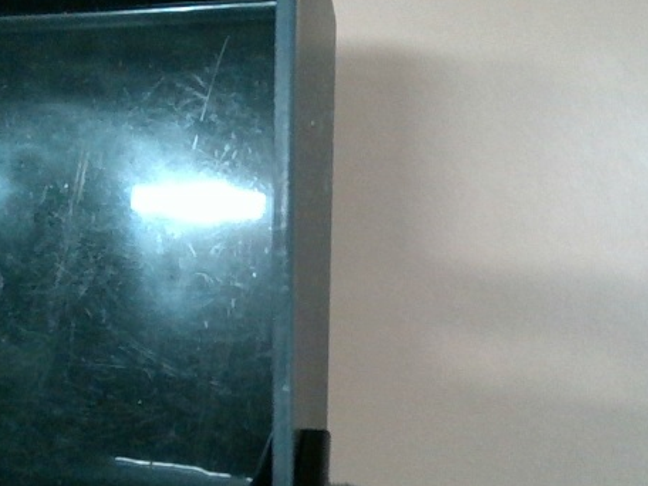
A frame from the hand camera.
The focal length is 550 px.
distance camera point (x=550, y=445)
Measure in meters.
0.291 meters
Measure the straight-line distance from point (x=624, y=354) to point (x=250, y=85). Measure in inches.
9.2 inches
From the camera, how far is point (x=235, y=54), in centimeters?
22.1 centimeters
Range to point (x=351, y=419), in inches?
11.7 inches
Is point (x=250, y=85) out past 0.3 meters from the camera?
Nope
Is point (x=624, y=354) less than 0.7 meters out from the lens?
Yep
